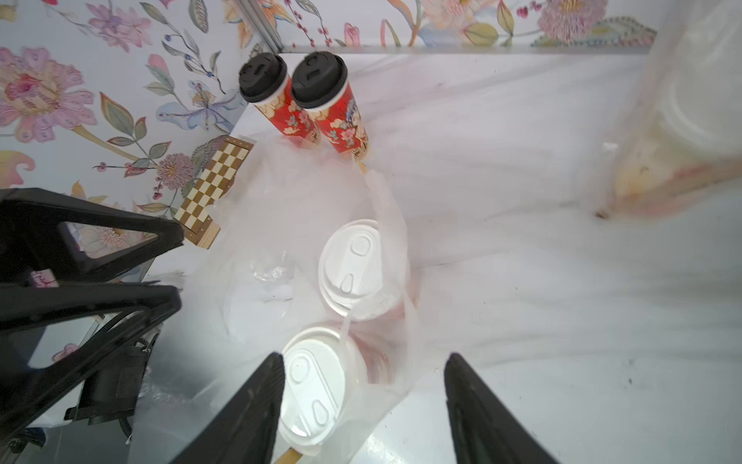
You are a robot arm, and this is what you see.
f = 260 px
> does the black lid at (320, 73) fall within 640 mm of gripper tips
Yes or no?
yes
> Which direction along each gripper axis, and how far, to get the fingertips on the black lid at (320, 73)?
61 mm left / 100 mm up / 343 mm forward
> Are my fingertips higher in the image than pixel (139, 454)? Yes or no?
yes
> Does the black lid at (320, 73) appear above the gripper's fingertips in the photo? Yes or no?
yes
